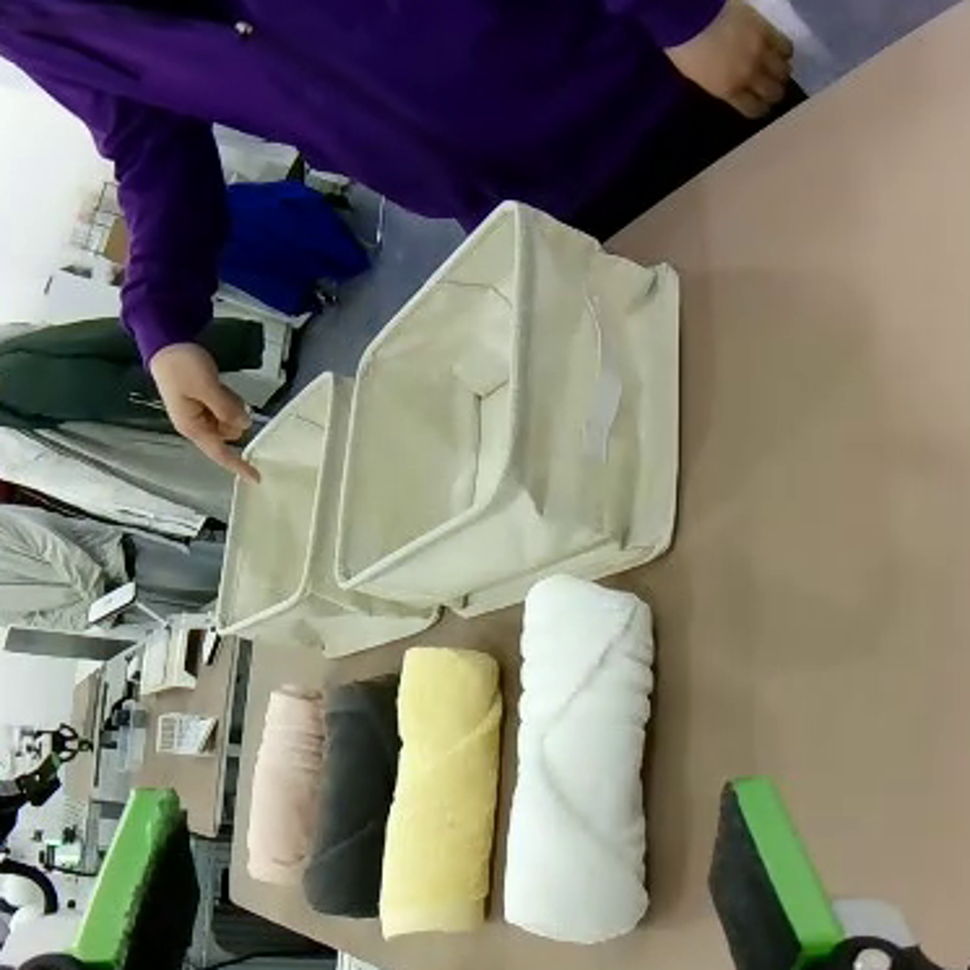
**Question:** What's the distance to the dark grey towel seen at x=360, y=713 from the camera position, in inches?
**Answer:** 32.2

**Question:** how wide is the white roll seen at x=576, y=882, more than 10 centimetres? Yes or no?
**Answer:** No

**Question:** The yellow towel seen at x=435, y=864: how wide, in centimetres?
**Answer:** 7.3

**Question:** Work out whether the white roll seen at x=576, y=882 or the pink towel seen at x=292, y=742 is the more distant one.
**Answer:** pink towel

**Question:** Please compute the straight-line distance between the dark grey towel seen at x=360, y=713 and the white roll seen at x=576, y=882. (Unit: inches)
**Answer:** 14.0

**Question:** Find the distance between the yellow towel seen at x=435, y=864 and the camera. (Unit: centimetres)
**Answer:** 66.1

